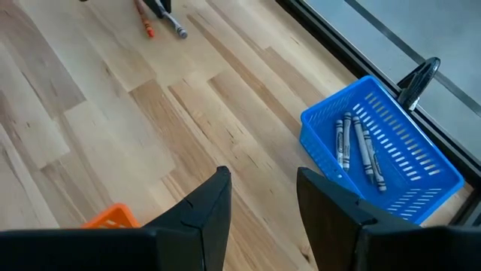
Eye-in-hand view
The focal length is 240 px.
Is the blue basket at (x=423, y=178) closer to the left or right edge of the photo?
Right.
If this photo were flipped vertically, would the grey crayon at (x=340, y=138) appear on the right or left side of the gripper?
Right.
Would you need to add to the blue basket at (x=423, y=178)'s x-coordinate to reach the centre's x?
No.
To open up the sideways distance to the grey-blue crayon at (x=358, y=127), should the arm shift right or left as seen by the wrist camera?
Left.
